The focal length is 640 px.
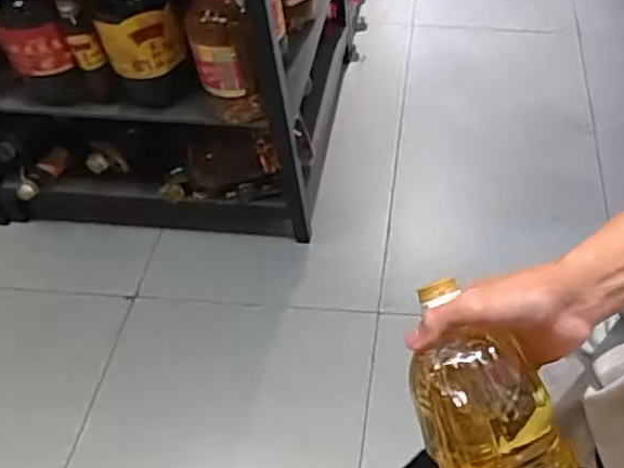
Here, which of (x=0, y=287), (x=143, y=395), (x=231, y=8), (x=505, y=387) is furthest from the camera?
(x=0, y=287)

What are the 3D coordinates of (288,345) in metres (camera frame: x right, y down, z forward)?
(-0.047, 0.261, 1.567)

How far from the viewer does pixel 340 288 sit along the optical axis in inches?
63.62

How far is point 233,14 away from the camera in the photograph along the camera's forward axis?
1271 millimetres

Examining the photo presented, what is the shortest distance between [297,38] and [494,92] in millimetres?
855

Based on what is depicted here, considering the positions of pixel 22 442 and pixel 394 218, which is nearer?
pixel 22 442

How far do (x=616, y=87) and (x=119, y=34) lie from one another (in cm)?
159.0

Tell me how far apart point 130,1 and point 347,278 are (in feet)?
2.58

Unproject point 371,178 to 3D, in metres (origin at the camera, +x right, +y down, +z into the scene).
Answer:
(0.241, -0.222, 2.544)

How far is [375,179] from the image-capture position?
8.362ft

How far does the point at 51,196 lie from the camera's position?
1731mm

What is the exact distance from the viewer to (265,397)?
4.963ft

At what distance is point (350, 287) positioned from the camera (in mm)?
1618

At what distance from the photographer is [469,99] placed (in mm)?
2105

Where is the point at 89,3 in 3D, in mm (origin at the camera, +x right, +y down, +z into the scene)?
(-432, -460, 1359)

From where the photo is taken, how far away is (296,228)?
1.66m

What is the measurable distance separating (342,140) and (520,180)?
2.346 feet

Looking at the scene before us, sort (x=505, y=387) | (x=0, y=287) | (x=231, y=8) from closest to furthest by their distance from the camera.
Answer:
1. (x=505, y=387)
2. (x=231, y=8)
3. (x=0, y=287)

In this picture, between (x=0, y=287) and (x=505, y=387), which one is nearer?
(x=505, y=387)

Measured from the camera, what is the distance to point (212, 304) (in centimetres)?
162.3

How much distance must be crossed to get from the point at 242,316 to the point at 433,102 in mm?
978

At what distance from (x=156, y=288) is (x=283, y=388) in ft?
1.28

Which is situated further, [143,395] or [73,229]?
[73,229]
